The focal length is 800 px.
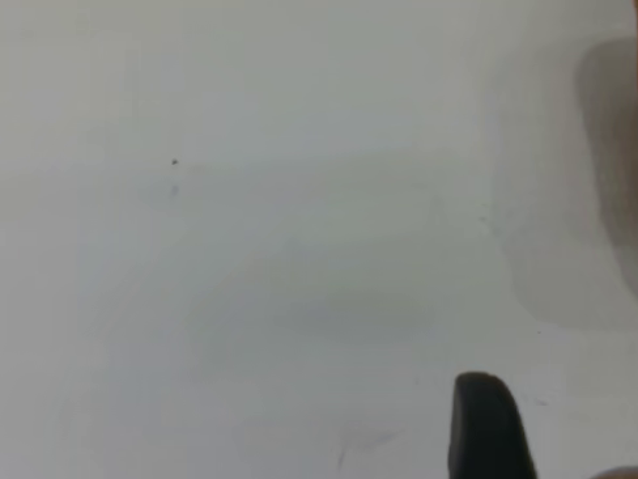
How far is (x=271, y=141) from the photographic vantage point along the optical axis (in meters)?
0.505

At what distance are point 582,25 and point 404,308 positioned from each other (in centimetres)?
24.3

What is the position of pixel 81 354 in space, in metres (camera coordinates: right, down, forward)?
(-0.130, 0.063, 0.443)

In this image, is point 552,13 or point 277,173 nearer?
point 277,173

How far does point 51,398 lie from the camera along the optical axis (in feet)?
1.419

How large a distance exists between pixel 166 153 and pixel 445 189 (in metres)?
0.174

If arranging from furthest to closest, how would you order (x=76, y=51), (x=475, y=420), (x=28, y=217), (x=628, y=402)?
1. (x=76, y=51)
2. (x=28, y=217)
3. (x=628, y=402)
4. (x=475, y=420)

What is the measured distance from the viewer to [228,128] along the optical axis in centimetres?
51.0

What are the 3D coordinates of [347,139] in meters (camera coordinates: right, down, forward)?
(0.018, -0.063, 0.505)

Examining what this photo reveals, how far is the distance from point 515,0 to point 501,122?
104 millimetres

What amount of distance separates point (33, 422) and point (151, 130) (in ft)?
0.625

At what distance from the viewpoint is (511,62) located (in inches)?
20.86

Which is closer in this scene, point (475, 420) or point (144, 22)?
point (475, 420)

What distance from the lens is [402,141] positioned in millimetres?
502

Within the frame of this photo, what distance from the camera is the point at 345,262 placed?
0.464 metres

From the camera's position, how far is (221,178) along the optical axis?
493mm

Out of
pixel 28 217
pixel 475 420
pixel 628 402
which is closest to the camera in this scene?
pixel 475 420

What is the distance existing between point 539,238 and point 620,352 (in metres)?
0.079

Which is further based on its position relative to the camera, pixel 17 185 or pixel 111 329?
pixel 17 185

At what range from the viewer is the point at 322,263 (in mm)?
464

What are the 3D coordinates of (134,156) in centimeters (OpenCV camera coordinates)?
(-11.5, -5.2, 50.2)

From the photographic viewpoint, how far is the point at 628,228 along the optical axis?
0.470 m

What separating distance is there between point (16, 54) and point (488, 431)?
1.683ft
